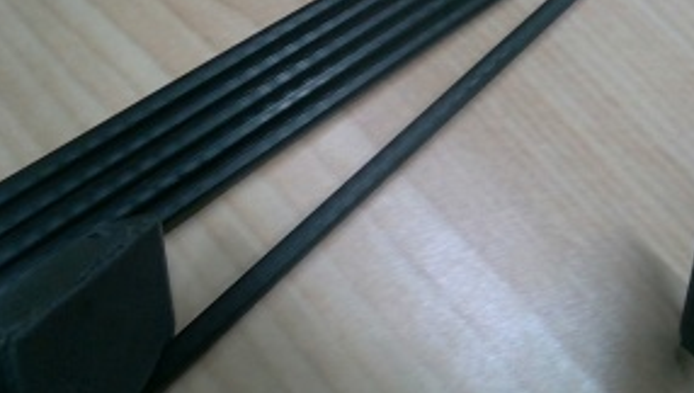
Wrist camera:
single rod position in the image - (399, 156)
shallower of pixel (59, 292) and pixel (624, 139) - pixel (59, 292)
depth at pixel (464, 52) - 4.6 inches
